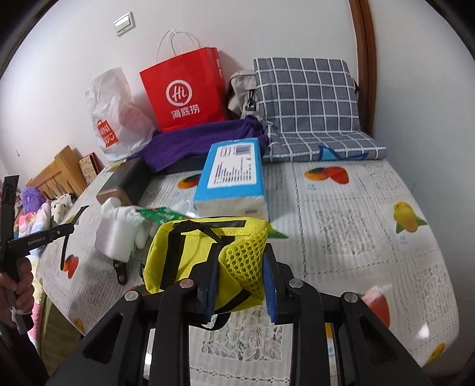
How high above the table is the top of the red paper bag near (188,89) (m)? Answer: 0.254 m
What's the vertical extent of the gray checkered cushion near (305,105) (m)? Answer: 0.190 m
